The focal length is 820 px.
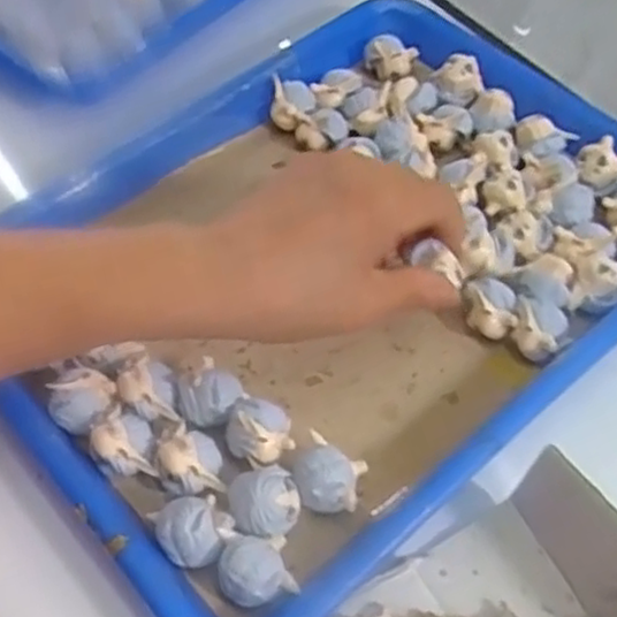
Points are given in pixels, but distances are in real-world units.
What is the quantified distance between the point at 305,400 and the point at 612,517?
13.7 cm

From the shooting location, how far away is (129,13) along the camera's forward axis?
1.625 ft

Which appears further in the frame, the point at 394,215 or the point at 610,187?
the point at 610,187

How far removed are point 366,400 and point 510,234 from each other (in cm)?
11.1

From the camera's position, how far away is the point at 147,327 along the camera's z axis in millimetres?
310

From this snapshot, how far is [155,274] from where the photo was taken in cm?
30.2

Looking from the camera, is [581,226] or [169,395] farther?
[581,226]

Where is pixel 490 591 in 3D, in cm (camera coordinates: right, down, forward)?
(7.1, 11.1, 32.0)

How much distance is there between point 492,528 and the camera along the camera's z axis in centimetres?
33.4

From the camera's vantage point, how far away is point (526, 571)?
1.066 feet

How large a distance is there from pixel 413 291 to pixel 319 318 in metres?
0.050

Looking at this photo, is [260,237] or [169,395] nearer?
[260,237]

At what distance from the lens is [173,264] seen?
0.303 meters

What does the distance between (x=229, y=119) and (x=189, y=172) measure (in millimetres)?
38

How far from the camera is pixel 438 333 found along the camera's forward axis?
0.395m

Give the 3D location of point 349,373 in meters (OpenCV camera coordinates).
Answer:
(0.019, 0.030, 0.378)

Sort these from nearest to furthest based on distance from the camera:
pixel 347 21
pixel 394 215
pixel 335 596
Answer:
1. pixel 335 596
2. pixel 394 215
3. pixel 347 21

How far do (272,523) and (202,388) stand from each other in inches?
2.54

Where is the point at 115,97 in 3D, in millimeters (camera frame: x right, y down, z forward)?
(-121, -133, 518)

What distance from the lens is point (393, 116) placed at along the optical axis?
0.459m

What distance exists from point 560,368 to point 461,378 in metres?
0.045

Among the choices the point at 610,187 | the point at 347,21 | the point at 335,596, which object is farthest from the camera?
the point at 347,21

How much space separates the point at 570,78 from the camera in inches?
20.08
